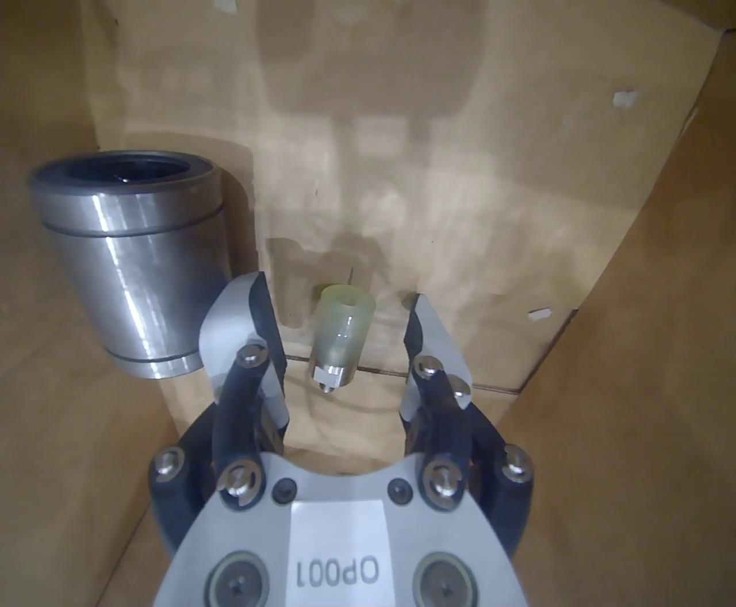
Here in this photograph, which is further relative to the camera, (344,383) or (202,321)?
(344,383)

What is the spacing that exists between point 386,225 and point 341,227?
0.062 ft

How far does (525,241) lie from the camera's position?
113 mm

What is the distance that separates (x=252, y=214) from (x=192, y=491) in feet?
0.319

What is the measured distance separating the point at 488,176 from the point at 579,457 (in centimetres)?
12.1

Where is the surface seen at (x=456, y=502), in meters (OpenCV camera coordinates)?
(0.022, 0.043, 0.056)

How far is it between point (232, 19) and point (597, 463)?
205 millimetres

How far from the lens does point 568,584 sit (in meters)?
0.094

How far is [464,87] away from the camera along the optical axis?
88 millimetres

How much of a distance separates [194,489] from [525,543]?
15.1 centimetres

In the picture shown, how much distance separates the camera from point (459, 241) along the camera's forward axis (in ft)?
0.380

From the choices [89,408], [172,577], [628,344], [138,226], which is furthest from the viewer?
[89,408]

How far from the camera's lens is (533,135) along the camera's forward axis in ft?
0.306

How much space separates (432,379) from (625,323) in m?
0.084

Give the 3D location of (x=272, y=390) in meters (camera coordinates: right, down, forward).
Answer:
(-0.024, 0.029, 0.087)

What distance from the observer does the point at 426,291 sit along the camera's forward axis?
0.425ft

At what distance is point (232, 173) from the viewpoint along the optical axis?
10.7 centimetres

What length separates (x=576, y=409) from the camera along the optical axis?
116 mm

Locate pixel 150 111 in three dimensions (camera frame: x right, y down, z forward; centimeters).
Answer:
(-7.4, -7.0, 9.7)

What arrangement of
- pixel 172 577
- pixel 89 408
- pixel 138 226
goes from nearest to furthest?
pixel 172 577, pixel 138 226, pixel 89 408

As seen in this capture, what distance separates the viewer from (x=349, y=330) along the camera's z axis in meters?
0.121

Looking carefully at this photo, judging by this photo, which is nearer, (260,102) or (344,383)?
(260,102)

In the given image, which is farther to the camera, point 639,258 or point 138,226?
point 639,258
